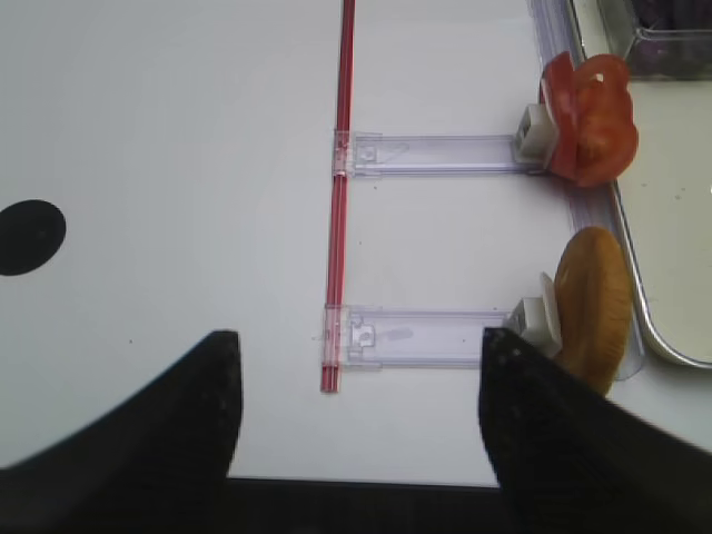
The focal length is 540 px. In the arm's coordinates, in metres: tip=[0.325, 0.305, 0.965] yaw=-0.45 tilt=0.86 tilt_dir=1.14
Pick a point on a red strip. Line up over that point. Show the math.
Red strip: at (337, 234)
Going straight down, the gripper lands at: (364, 468)
Gap right in the image ≈ -0.016 m
Gap up in the image ≈ 0.150 m
Image right, in the arm's axes = (cos(yaw), sin(yaw)) = (cos(-0.45), sin(-0.45)) = (0.900, -0.435)
Image up, in the arm's axes = (-sin(yaw), cos(yaw)) = (0.435, 0.900)
Move = gap right · image right + gap up · image up = -0.016 · (0.900, -0.435) + 0.150 · (0.435, 0.900) = (0.051, 0.142) m
New position = tip + move = (0.325, 0.305) + (0.051, 0.142) = (0.376, 0.447) m
Length of the move = √(0.051² + 0.142²) = 0.151 m
Lined up already (within 0.02 m)? 0.151 ≥ 0.02, so no
